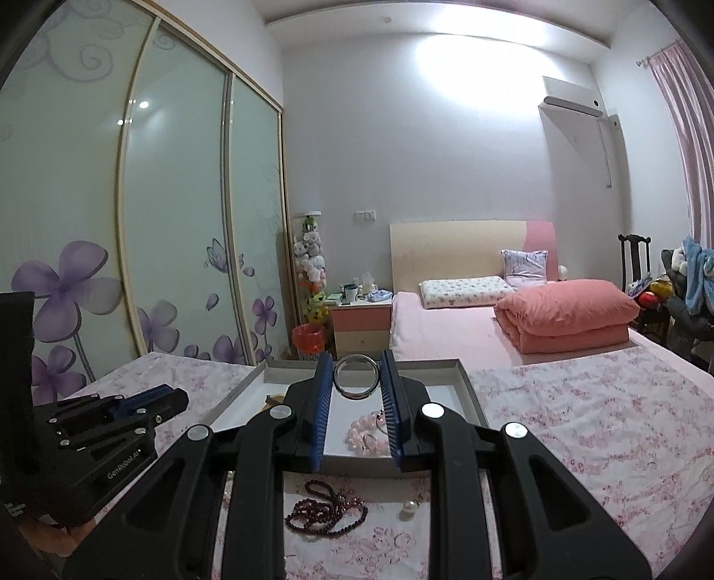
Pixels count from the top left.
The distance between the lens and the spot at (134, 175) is 77.9 cm.
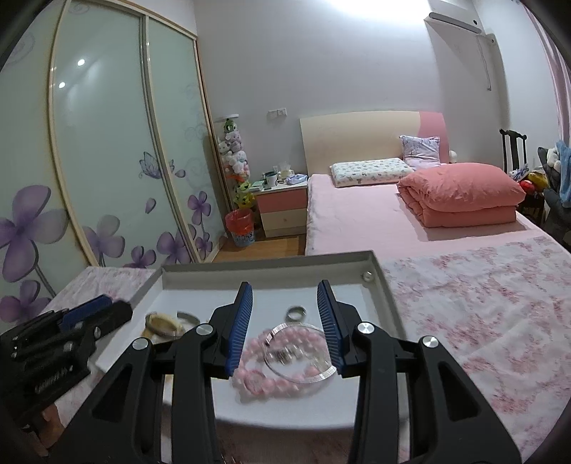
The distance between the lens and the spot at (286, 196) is 184.0 cm.
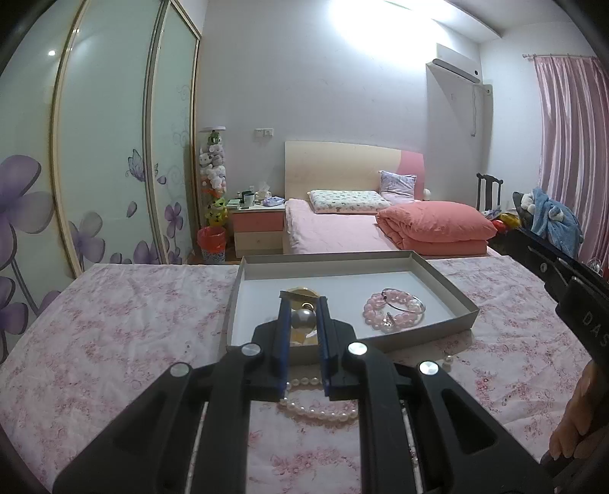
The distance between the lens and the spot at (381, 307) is 30.6 cm.
